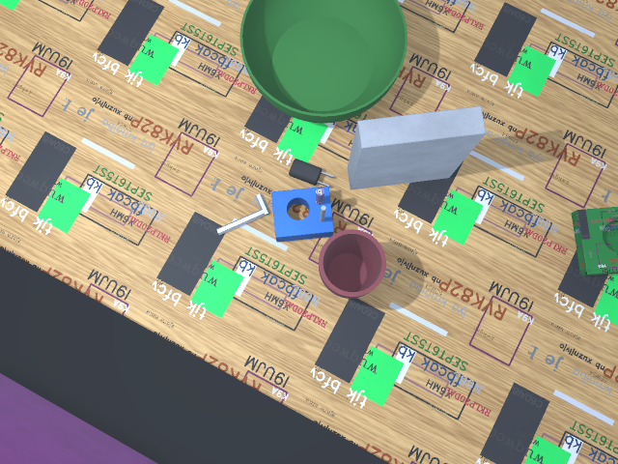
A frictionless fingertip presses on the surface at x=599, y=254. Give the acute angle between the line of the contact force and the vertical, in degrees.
0

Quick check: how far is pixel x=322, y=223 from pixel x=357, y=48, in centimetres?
23.5

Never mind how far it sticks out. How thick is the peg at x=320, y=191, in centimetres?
1.0

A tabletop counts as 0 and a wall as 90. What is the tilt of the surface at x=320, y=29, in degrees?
0

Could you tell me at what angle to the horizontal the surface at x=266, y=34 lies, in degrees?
53

